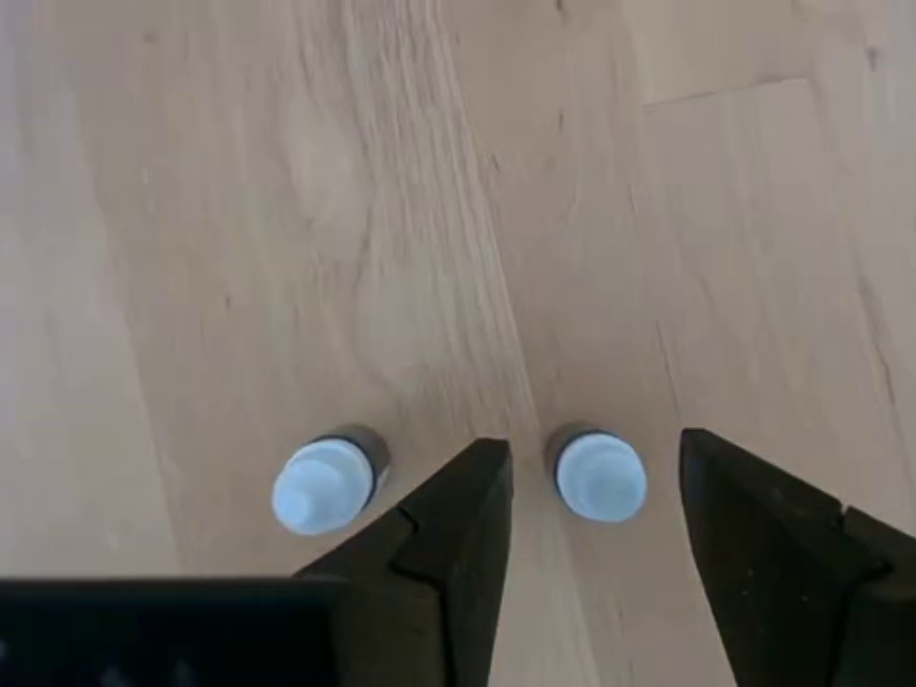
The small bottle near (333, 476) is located 48 mm from the end effector's fingertips.
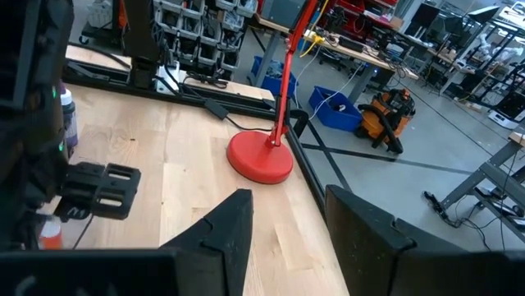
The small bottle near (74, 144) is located 449 mm from the end effector's fingertips.
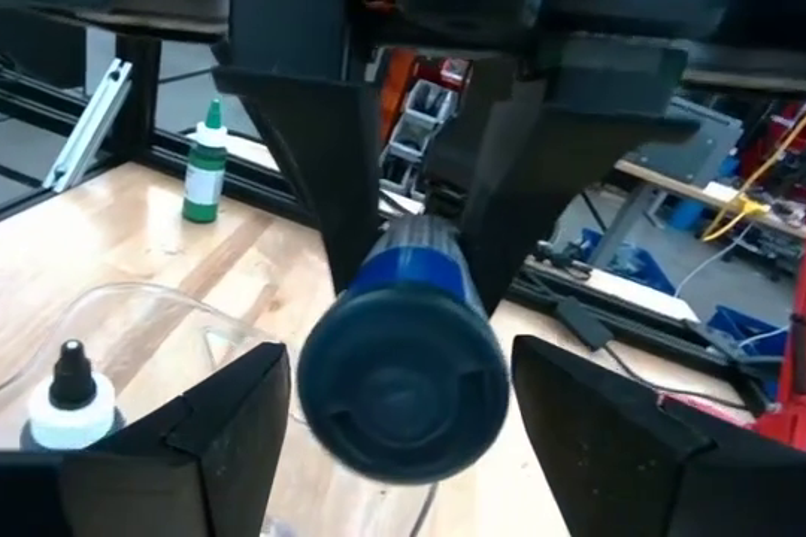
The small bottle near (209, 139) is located 396 mm from the end effector's fingertips.
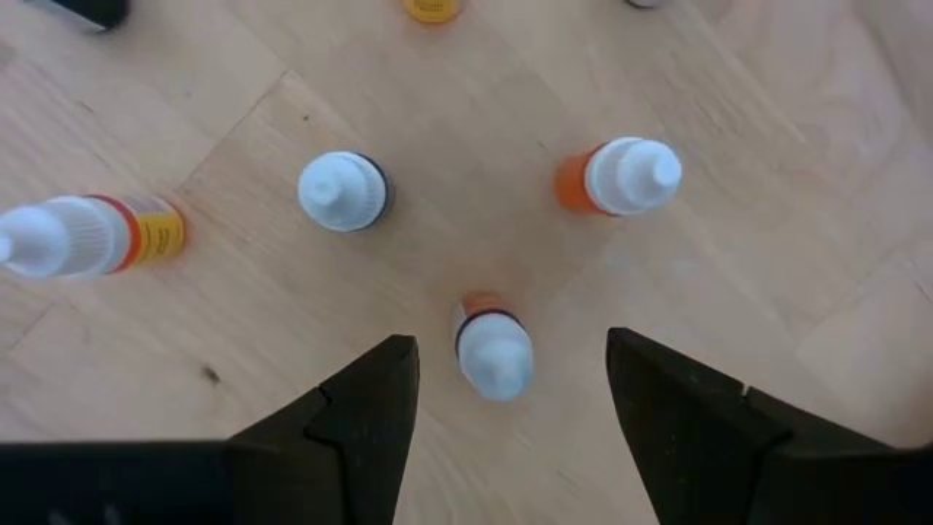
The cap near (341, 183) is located 52 mm from the end effector's fingertips.
